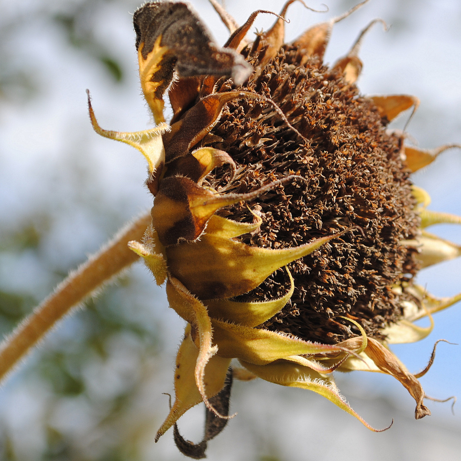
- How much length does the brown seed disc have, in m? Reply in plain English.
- It measures roughly 0.095m.
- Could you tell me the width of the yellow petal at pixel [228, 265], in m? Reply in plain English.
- My estimate is 0.017m.
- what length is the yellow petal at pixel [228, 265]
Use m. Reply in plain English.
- About 0.048m, I think.
